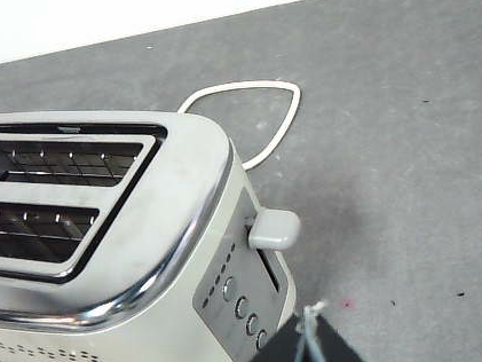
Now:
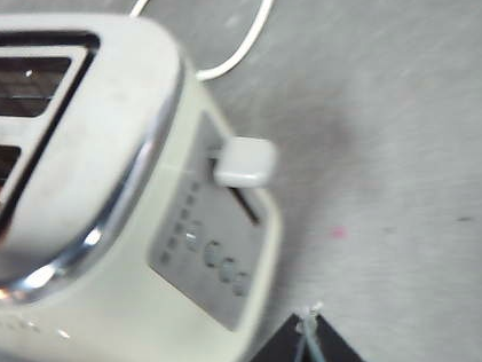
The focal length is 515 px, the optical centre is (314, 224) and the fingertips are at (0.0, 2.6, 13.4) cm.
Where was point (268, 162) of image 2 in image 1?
[293, 229]
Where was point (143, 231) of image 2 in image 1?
[192, 278]
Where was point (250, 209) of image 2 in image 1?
[273, 274]
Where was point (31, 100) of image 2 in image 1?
[100, 178]
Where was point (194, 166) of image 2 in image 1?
[233, 231]
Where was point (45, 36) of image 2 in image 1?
[121, 127]
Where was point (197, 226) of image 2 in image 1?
[232, 280]
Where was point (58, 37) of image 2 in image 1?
[133, 128]
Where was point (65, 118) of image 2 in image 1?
[138, 187]
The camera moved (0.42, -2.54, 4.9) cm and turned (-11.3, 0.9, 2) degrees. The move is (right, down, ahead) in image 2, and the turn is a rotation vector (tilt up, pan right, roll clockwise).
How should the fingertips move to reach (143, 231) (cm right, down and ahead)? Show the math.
Same point in image 1: (192, 278)
Lens distortion: small
With the camera's turn undone = (192, 278) rotated by (11.3, -0.9, -2) degrees = (184, 181)
Parallax in y = 181 - 231 = -50 px
Pixels from centre = 181 - 224 = -43 px
Depth = (focal length * move down - pixels from centre * move ahead) / parallax = (515 * (-2.54) - (-43) * 4.9) / (-50) = (-1308.1 - (-210.7)) / (-50) = -1097.4 / (-50) = 21.9 cm
Right of the camera = (x - centre x) * depth / focal length = (143 - 314) * 21.9 / 515 = -7.3 cm
Down from the camera = (y - centre y) * depth / focal length = (231 - 224) * 21.9 / 515 = 0.3 cm
From the fingertips = (right, down, depth) - fingertips = (-7.3, 0.3, 21.9) - (0.0, 2.6, 13.4) = (-7.3, -2.3, 8.5) cm
Between the fingers? no
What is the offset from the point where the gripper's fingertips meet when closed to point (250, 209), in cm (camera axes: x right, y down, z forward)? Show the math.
Same point in image 1: (273, 274)
Lens distortion: small
With the camera's turn undone = (273, 274) rotated by (11.3, -0.9, -2) degrees = (265, 174)
Parallax in y = 174 - 209 = -35 px
Pixels from centre = 174 - 224 = -50 px
Depth = (focal length * move down - pixels from centre * move ahead) / parallax = (515 * (-2.54) - (-50) * 4.9) / (-35) = (-1308.1 - (-245)) / (-35) = -1063.1 / (-35) = 30.4 cm
Right of the camera = (x - centre x) * depth / focal length = (250 - 314) * 30.4 / 515 = -3.8 cm
Down from the camera = (y - centre y) * depth / focal length = (209 - 224) * 30.4 / 515 = -0.9 cm
From the fingertips = (right, down, depth) - fingertips = (-3.8, -0.9, 30.4) - (0.0, 2.6, 13.4) = (-3.8, -3.5, 17.0) cm
Between the fingers? no
